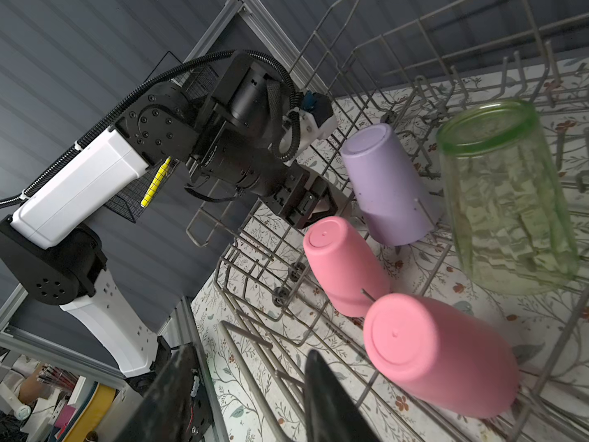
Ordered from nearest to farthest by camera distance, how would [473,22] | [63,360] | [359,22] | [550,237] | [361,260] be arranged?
[550,237] < [361,260] < [473,22] < [359,22] < [63,360]

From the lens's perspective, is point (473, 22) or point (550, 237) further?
point (473, 22)

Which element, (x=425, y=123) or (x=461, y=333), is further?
(x=425, y=123)

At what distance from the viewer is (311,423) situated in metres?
0.085

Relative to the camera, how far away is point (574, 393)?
26.5 centimetres

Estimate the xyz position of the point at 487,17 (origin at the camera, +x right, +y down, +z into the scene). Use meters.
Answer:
(0.293, -0.295, 0.470)

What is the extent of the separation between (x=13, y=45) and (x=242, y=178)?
65.3cm

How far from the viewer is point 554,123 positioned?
15.21 inches

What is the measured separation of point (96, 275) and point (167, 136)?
263 mm

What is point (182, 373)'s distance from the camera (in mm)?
78

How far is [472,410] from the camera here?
0.784 feet

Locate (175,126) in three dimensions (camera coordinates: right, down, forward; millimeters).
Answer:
(-116, -86, 249)

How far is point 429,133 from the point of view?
0.505m

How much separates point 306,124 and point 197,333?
0.559 metres

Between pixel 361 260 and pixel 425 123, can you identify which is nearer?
pixel 361 260

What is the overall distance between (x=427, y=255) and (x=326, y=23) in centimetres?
54.5

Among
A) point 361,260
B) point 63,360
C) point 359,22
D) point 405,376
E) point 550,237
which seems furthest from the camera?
point 63,360

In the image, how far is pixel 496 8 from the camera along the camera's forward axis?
45.3 centimetres

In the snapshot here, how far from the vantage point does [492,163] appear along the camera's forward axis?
22.2cm

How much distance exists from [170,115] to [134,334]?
1.224 ft

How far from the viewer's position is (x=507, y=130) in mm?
215

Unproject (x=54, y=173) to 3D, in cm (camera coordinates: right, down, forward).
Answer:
(-27.2, -5.0, 27.1)

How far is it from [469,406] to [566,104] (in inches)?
14.21
